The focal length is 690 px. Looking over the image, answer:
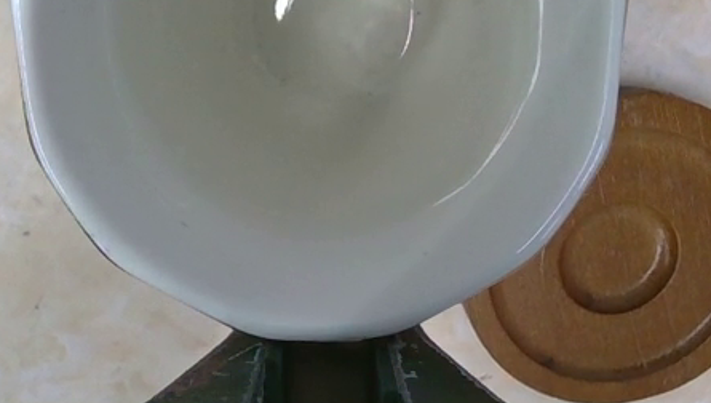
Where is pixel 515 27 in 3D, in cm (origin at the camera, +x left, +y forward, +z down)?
(-2.4, 10.5, -2.6)

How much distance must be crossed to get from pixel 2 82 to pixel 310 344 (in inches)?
6.15

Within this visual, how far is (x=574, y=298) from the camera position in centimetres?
23.8

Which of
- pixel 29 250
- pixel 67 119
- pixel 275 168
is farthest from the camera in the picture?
pixel 29 250

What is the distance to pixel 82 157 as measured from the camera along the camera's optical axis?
0.095m

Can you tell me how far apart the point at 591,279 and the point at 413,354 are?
0.154m

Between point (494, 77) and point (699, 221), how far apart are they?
0.154 metres

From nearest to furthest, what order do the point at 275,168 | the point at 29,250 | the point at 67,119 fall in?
1. the point at 67,119
2. the point at 275,168
3. the point at 29,250

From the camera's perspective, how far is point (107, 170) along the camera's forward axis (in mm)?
97

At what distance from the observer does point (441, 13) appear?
4.54 inches

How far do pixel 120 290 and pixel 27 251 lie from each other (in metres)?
0.033

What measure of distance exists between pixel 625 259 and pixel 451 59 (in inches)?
5.86

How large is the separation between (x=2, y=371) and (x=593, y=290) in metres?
0.208

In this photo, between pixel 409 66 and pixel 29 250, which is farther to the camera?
pixel 29 250

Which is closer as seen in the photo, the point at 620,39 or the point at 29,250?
the point at 620,39

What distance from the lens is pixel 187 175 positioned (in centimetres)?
10.5

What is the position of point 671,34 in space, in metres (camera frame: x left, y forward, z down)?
(-0.101, 0.219, -0.053)

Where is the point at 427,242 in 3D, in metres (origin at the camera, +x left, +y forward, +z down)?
(-0.011, 0.106, 0.006)

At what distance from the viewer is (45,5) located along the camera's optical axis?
0.088 meters

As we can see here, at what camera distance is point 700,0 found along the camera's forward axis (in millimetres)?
217

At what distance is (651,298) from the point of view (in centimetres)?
23.8

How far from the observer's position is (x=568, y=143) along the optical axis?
101mm
